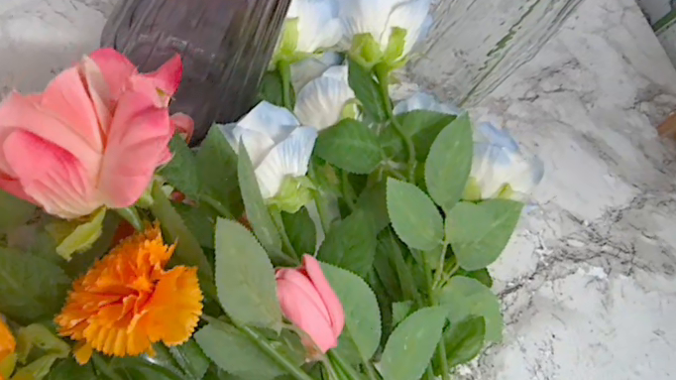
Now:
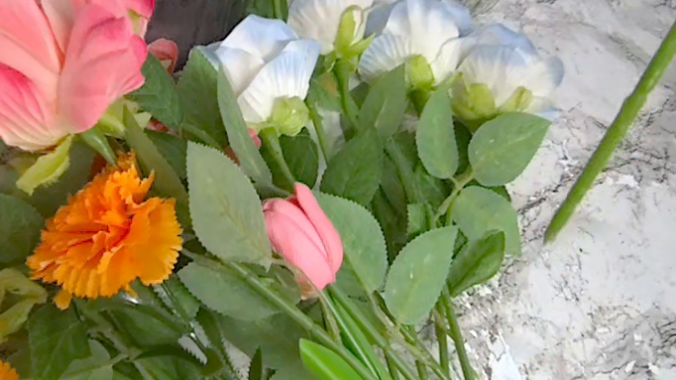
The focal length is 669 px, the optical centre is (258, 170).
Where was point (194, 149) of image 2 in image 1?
[221, 223]
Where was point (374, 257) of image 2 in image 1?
[369, 327]
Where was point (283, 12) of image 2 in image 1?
[290, 100]
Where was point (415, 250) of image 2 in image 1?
[409, 325]
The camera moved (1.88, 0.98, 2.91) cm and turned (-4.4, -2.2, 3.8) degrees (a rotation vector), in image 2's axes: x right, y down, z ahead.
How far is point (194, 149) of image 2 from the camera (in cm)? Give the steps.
In image 1: (221, 223)
Lens distortion: small
Corrected for the turn = (221, 223) rotated by (4.4, 2.2, -3.8) degrees = (249, 173)
Shift in x = 249 - 194 = 55 px
Pixels from centre = 249 - 258 = -9 px
Depth = (focal length * move right - pixels from centre * move ahead) / shift = (669 * 1.88 - (-9) * 2.91) / 55 = (1257.72 - (-26.19)) / 55 = 1283.91 / 55 = 23.3 cm
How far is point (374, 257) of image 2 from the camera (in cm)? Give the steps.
In image 1: (369, 327)
Lens distortion: small, but non-square pixels can throw off triangulation
Depth by eye ~ 31.8 cm
